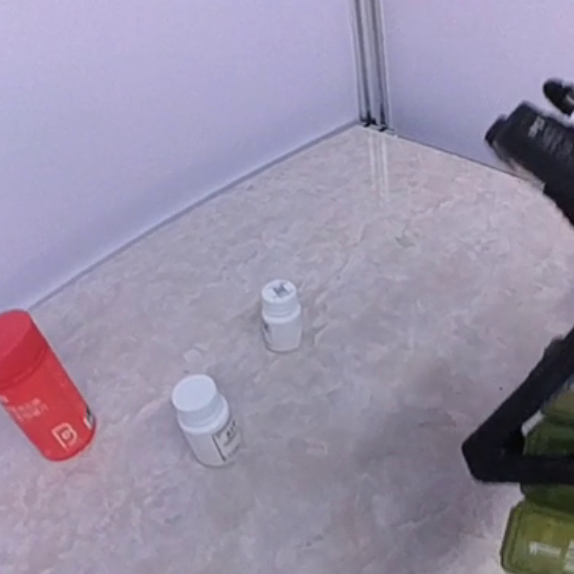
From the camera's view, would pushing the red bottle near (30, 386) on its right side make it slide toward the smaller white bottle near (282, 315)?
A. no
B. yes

A.

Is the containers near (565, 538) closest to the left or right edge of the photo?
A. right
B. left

A.

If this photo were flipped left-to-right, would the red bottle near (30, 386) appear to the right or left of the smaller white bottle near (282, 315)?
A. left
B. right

B.

